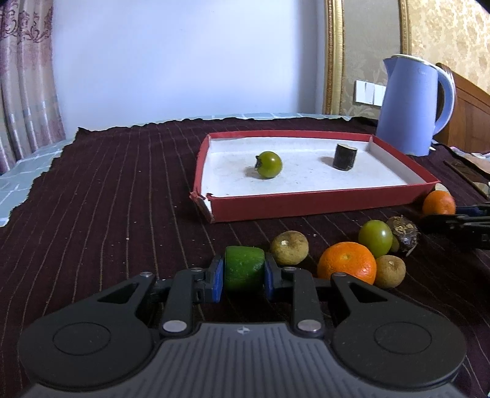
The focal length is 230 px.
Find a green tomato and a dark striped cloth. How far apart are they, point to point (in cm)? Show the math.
Green tomato: at (268, 166), depth ≈ 28.0 cm
Dark striped cloth: at (111, 213), depth ≈ 23.0 cm
Offset in the image plane ≈ 18.9 cm
Depth offset = 28.0 − 23.0 = 5.0 cm
Total distance = √(offset in the image plane² + depth offset²) = √(18.9² + 5.0²) = 19.6 cm
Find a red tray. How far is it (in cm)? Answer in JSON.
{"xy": [302, 152], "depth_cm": 36.9}
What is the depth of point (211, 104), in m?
0.862
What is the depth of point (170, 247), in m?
0.190
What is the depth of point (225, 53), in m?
0.746
